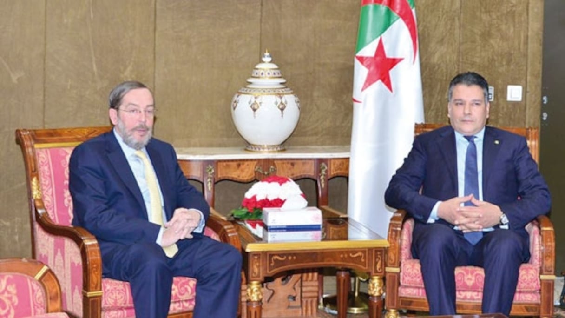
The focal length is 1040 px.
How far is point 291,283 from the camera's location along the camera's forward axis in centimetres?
557

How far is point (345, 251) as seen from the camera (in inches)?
180

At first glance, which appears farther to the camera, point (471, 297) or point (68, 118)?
point (68, 118)

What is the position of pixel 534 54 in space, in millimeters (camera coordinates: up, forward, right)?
(629, 6242, 1514)

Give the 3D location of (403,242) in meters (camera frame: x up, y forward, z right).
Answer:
(-0.38, 4.73, 0.55)

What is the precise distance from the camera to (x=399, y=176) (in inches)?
197

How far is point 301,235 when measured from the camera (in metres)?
4.62

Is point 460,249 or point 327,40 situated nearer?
point 460,249

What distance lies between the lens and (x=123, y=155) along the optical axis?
15.2ft

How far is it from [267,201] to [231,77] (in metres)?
1.32

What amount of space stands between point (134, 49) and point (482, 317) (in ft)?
9.10

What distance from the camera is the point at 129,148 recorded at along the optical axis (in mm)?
4688

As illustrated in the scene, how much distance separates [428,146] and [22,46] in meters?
2.24

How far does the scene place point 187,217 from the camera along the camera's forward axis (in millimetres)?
4527

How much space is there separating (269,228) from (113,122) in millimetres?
849

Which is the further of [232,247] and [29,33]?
[29,33]

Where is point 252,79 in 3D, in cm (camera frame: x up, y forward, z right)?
(44, 569, -17)

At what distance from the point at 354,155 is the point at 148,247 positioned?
172 centimetres

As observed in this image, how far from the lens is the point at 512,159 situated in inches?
194

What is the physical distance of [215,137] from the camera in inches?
237

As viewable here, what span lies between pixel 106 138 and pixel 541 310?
6.82 feet
